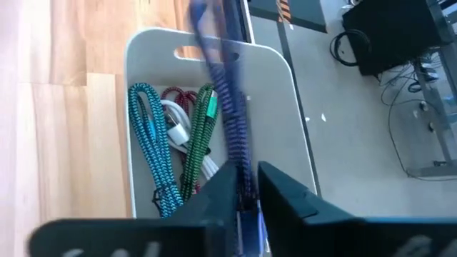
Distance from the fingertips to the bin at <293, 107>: 4 inches.
